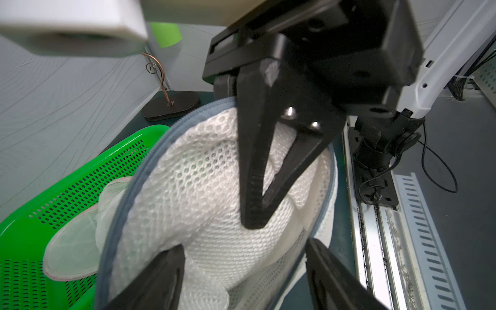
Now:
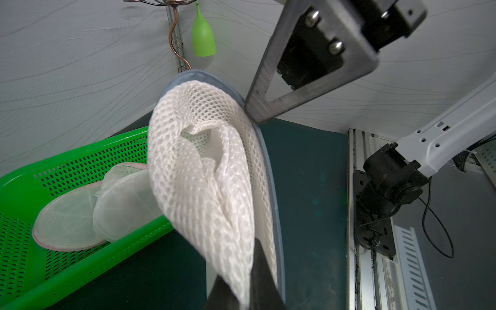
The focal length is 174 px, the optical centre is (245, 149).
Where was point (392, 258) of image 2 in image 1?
[395, 208]
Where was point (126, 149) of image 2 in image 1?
[116, 163]
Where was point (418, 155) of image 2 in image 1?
[408, 102]
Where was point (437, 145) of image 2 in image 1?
[424, 85]
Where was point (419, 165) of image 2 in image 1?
[411, 112]
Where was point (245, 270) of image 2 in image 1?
moved
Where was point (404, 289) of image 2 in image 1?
[410, 235]
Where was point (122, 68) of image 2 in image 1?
[89, 82]
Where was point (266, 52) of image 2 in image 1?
moved
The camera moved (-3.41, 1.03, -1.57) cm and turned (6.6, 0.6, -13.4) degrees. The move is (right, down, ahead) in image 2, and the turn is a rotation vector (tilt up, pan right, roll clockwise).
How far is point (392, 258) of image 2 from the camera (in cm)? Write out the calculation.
Match in image 1: (395, 208)
Lens distortion: small, but non-square pixels can throw off triangulation
Depth ≈ 33.4 cm
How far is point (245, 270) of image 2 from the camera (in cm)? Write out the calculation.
Match in image 1: it moved, so can't triangulate
Depth ≈ 6.5 cm
